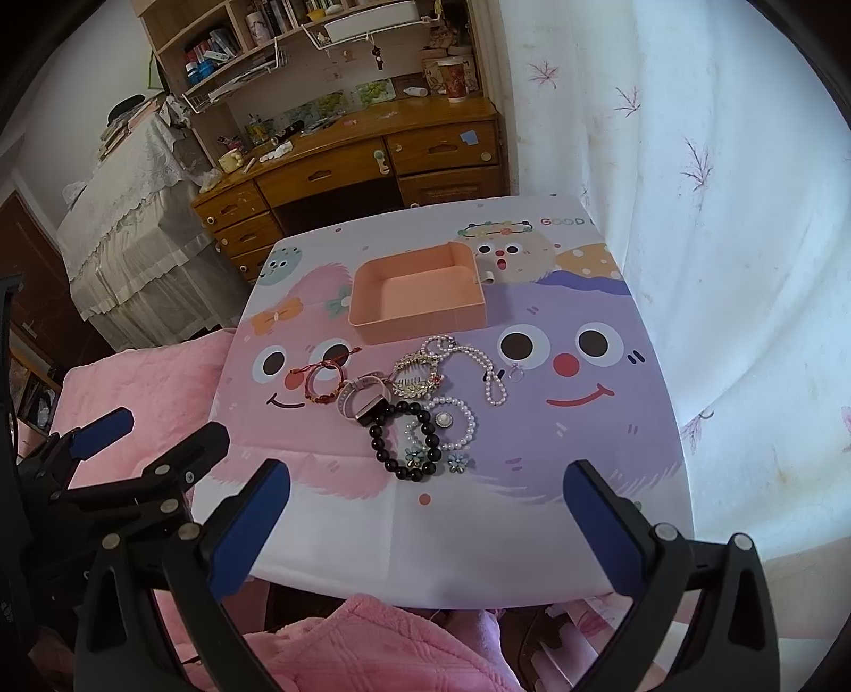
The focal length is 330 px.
- the box seen at column 426, row 291 depth from viewpoint: 0.473 m
- true width of the box seen at column 426, row 291: 0.188 m
